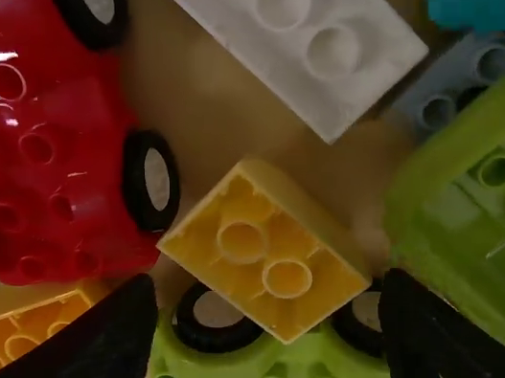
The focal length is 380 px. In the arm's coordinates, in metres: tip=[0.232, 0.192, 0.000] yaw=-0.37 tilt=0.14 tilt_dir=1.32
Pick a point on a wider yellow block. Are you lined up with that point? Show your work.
Wider yellow block: pixel (258, 241)
Spot straight below the gripper: (269, 286)
Gap right in the picture ≈ -0.002 m
Gap up in the picture ≈ 0.012 m
Picture right, in the arm's axes = (cos(yaw), sin(yaw)) = (cos(-0.37), sin(-0.37)) = (0.932, -0.362)
Picture up, in the arm's axes = (-sin(yaw), cos(yaw)) = (0.362, 0.932)
Move = gap right × picture right + gap up × picture up = -0.002 × (0.932, -0.362) + 0.012 × (0.362, 0.932) = (0.002, 0.012) m
Goal = tip + move = (0.232, 0.192) + (0.002, 0.012) = (0.234, 0.204) m
Distance to move = √(0.002² + 0.012²) = 0.012 m
Lined up (within 0.02 m)? 0.012 < 0.02, so yes
